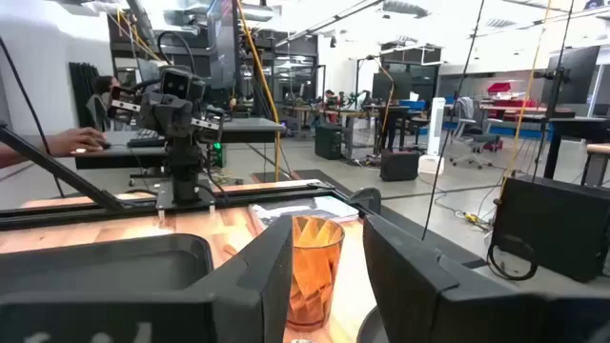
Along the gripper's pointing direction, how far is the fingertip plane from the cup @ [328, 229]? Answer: ~243 mm
